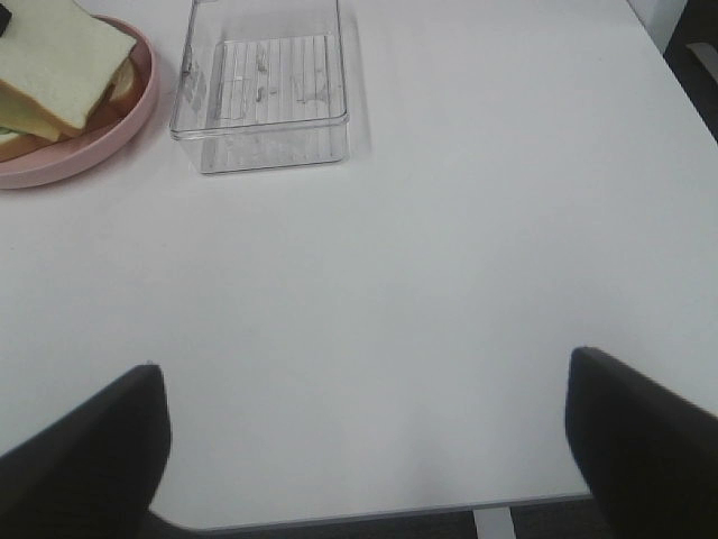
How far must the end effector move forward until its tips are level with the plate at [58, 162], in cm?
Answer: 32.9
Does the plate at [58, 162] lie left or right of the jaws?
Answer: left
